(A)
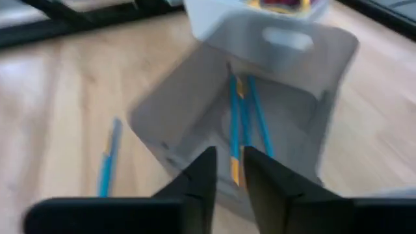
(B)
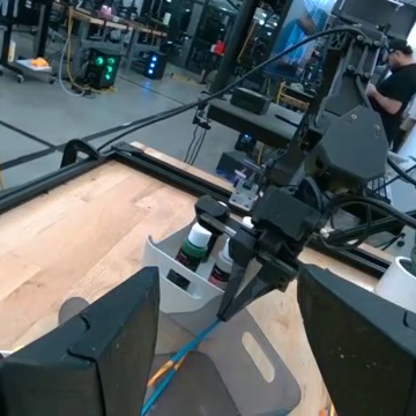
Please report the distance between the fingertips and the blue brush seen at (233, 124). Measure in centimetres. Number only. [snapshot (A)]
13.9

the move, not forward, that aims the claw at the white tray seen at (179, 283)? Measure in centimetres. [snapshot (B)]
left 2.5, down 17.6

